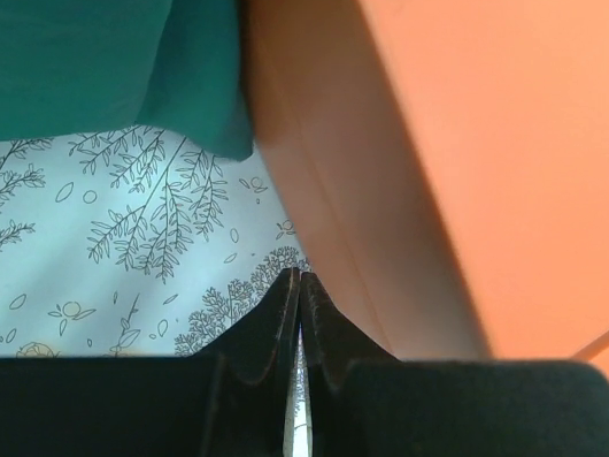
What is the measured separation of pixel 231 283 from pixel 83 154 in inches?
3.80

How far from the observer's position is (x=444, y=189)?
105 millimetres

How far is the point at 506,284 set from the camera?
0.112 meters

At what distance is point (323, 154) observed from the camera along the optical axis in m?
0.156

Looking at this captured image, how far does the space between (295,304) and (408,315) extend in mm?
52

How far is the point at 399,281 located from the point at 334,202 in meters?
0.040

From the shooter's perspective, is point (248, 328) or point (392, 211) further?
point (392, 211)

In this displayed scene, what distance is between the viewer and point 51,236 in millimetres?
213

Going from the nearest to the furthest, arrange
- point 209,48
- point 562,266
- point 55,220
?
1. point 562,266
2. point 209,48
3. point 55,220

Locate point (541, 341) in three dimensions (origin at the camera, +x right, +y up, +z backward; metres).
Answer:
(0.061, -0.029, -0.116)

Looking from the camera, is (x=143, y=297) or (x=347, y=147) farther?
(x=143, y=297)

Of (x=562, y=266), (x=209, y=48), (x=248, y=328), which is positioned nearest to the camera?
(x=248, y=328)

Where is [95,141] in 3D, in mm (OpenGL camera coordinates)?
(-101, 42, -216)

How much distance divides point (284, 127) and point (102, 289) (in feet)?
0.399

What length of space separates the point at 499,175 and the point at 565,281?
3.5 cm

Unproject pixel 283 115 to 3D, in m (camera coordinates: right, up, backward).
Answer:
(-0.008, 0.044, -0.176)

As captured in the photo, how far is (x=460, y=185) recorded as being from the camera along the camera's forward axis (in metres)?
0.106

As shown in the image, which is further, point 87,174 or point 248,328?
point 87,174

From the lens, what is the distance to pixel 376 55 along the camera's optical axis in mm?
100

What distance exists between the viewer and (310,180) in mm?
181

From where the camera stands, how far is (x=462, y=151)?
0.106 metres

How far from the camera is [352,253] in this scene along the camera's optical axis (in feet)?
0.575

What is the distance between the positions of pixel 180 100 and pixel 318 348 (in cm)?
12.0
